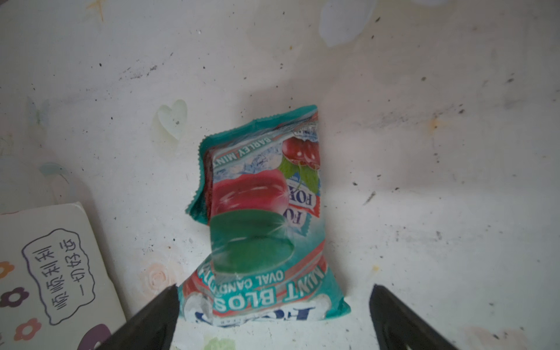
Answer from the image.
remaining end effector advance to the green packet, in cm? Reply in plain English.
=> The green packet: 0.9 centimeters.
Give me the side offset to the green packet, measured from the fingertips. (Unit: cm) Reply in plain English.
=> Estimate: 0.3 centimeters left.
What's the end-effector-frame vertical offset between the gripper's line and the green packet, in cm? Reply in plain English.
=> Looks like 0.2 centimeters up.
